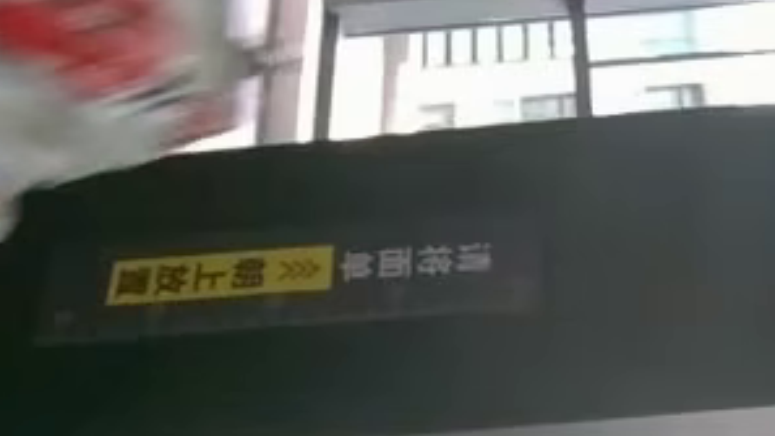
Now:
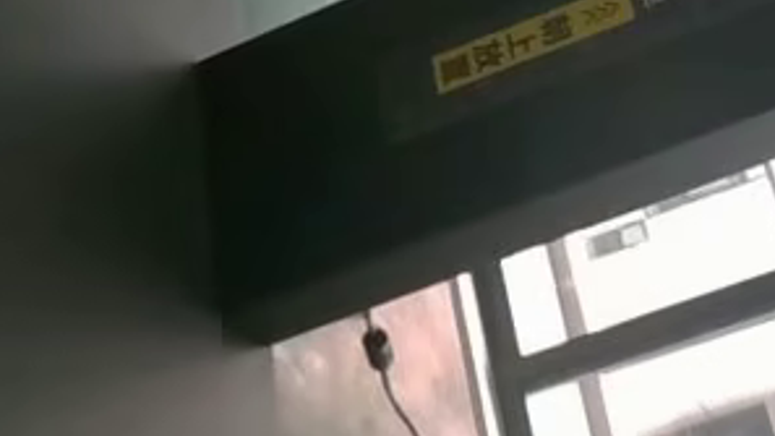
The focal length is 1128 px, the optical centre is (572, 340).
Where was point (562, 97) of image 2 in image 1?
[230, 351]
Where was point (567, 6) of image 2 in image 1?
[267, 252]
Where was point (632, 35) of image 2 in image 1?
[323, 305]
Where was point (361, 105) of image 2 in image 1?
[25, 289]
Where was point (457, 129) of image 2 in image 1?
[113, 350]
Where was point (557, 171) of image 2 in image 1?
[196, 430]
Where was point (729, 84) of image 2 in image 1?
[398, 393]
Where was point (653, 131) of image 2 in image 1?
[307, 419]
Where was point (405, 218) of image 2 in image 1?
[22, 432]
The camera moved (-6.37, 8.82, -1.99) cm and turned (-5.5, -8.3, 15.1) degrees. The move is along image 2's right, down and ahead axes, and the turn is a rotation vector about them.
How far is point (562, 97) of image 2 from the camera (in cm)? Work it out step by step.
In image 1: (230, 351)
Lens distortion: small
Without the rotation = (230, 351) rotated by (5.5, 8.3, -15.1) degrees = (400, 310)
Disparity in y = 310 - 97 = 213 px
Pixels from centre = 310 - 340 = -30 px
Depth = (focal length * move down - pixels from centre * move ahead) / disparity = (1128 * 8.82 - (-30) * (-1.99)) / 213 = (9948.96 - 59.7) / 213 = 9889.26 / 213 = 46.4 cm
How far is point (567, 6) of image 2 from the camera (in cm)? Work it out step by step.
In image 1: (267, 252)
Lens distortion: small
Without the rotation = (267, 252) rotated by (5.5, 8.3, -15.1) degrees = (407, 207)
Disparity in y = 207 - 6 = 201 px
Pixels from centre = 207 - 340 = -133 px
Depth = (focal length * move down - pixels from centre * move ahead) / disparity = (1128 * 8.82 - (-133) * (-1.99)) / 201 = (9948.96 - 264.67) / 201 = 9684.29 / 201 = 48.2 cm
